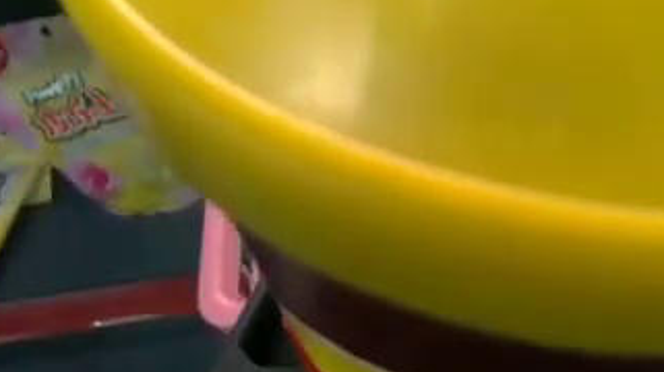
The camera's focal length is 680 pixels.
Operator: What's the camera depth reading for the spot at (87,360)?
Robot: 106.6 cm
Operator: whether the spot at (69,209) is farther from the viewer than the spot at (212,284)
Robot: yes
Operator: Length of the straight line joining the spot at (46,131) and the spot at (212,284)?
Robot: 28.4 cm
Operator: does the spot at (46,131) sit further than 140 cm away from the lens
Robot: no
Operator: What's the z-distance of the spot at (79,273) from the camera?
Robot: 66.6 cm
